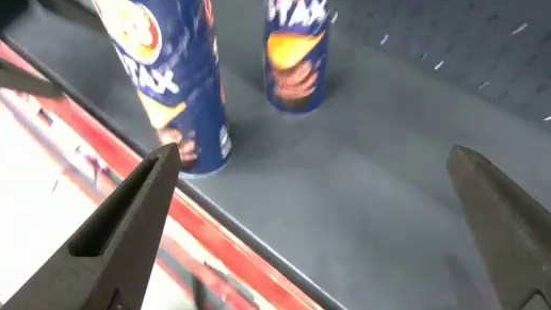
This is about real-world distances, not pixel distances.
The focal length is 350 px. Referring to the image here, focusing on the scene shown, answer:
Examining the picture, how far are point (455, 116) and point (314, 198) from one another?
19.0cm

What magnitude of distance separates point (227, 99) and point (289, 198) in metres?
0.145

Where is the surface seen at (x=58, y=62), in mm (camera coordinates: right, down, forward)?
(-266, -113, 440)

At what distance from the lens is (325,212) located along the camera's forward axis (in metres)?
0.307

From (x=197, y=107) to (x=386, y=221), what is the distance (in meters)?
0.185

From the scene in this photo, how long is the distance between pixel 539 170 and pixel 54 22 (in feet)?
2.008

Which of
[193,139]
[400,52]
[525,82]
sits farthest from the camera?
[400,52]

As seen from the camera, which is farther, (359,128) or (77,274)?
(359,128)

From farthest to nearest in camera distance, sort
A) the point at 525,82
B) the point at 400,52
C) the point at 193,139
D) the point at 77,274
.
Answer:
the point at 400,52 → the point at 525,82 → the point at 193,139 → the point at 77,274

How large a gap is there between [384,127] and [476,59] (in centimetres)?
12.5

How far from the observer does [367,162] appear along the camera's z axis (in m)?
0.339

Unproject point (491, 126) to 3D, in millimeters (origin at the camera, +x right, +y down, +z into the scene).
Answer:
(232, -31, 368)

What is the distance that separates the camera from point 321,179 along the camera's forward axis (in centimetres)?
32.8

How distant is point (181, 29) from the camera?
203 mm

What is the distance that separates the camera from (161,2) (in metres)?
0.186

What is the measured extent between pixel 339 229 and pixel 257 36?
0.284 meters

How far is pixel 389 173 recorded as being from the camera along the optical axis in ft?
1.087

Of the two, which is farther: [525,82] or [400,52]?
[400,52]

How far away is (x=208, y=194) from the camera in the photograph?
0.320 metres

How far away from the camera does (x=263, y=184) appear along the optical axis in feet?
1.066

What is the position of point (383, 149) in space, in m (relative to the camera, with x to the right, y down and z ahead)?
(0.109, -0.005, 0.348)

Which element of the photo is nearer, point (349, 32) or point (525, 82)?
point (525, 82)

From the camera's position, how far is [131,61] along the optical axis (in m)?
0.222
